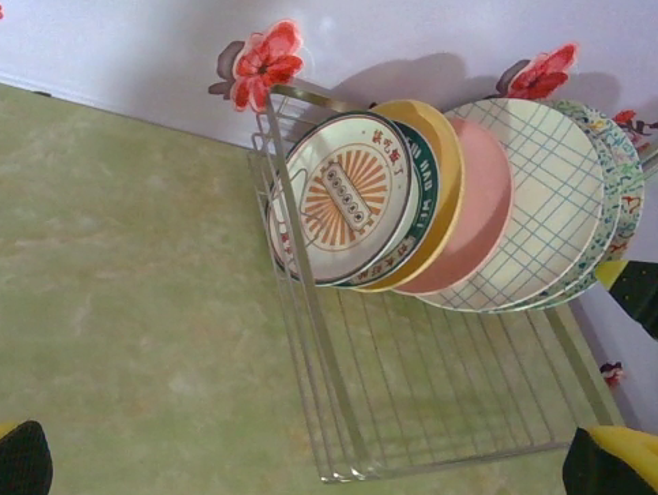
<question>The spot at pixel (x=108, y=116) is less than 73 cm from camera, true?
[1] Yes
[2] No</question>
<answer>1</answer>
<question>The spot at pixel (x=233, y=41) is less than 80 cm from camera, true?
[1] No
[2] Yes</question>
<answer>2</answer>
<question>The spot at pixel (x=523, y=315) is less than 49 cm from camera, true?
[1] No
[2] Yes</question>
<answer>1</answer>
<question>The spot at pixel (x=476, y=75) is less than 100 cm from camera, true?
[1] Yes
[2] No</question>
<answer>1</answer>
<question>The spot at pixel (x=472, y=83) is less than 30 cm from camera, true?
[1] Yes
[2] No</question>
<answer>2</answer>
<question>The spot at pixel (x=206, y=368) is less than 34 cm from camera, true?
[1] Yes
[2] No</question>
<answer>2</answer>
